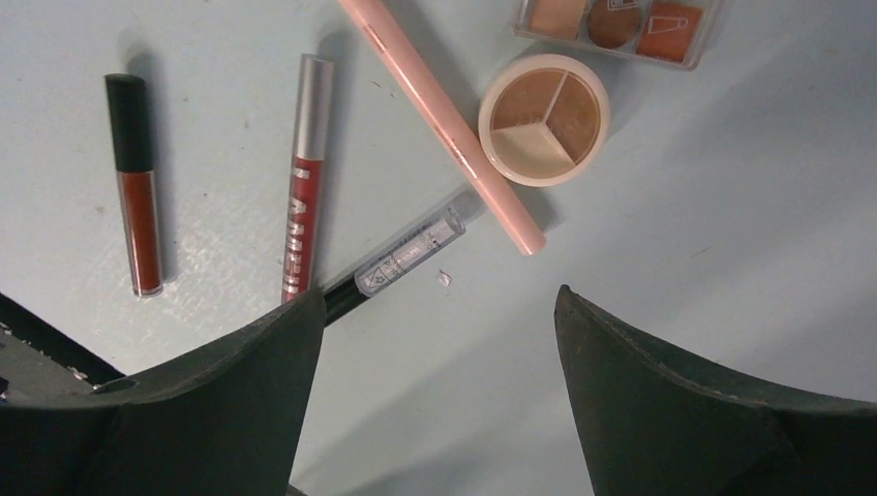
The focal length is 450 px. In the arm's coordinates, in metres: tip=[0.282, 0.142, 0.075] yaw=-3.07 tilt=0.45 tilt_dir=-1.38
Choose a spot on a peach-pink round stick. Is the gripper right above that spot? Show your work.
Peach-pink round stick: at (418, 85)
Going straight down, the gripper lands at: (444, 232)
Gap right in the picture ~ -0.011 m
Gap up in the picture ~ 0.062 m
Picture right, in the arm's axes = (cos(yaw), sin(yaw)) = (cos(-3.07), sin(-3.07)) = (-0.997, -0.072)
Picture up, in the arm's axes = (-sin(yaw), cos(yaw)) = (0.072, -0.997)
Move = gap right * picture right + gap up * picture up = -0.011 * (-0.997, -0.072) + 0.062 * (0.072, -0.997) = (0.015, -0.061) m
New position = tip + move = (0.282, 0.142) + (0.015, -0.061) = (0.297, 0.081) m
Length of the move = sqrt(0.015**2 + (-0.061)**2) = 0.063 m
Lined up (within 0.02 m)? 0.063 >= 0.02, so no
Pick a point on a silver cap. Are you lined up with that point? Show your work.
Silver cap: at (318, 69)
Going straight down, the gripper lands at: (444, 232)
Gap right in the picture ~ -0.048 m
Gap up in the picture ~ 0.068 m
Picture right, in the arm's axes = (cos(yaw), sin(yaw)) = (cos(-3.07), sin(-3.07)) = (-0.997, -0.072)
Picture up, in the arm's axes = (-sin(yaw), cos(yaw)) = (0.072, -0.997)
Move = gap right * picture right + gap up * picture up = -0.048 * (-0.997, -0.072) + 0.068 * (0.072, -0.997) = (0.053, -0.064) m
New position = tip + move = (0.282, 0.142) + (0.053, -0.064) = (0.335, 0.078) m
Length of the move = sqrt(0.053**2 + (-0.064)**2) = 0.083 m
Lined up (within 0.02 m)? 0.083 >= 0.02, so no
